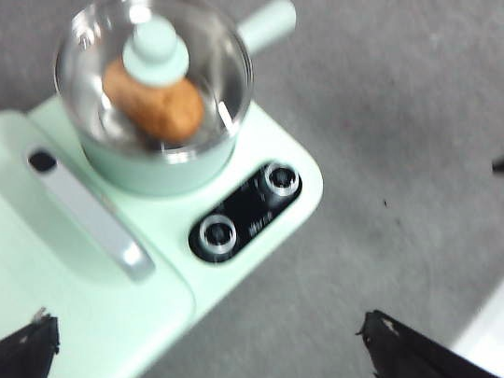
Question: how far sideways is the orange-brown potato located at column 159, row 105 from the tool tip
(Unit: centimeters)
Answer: Roughly 4.3 centimeters to the left for the orange-brown potato located at column 159, row 105.

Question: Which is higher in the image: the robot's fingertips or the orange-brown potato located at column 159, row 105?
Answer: The orange-brown potato located at column 159, row 105 is higher in the image.

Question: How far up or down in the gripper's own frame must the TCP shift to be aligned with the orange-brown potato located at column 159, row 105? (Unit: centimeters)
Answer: For the arm to point straight at the orange-brown potato located at column 159, row 105, its up/down shift in gripper coordinates is 4.2 centimeters up.

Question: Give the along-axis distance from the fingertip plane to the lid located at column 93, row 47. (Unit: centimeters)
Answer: Approx. 26.8 centimeters.

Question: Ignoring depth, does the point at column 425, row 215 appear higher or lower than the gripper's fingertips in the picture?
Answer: In the picture, the point at column 425, row 215 appears higher than the gripper's fingertips.

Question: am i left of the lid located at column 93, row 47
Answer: No.

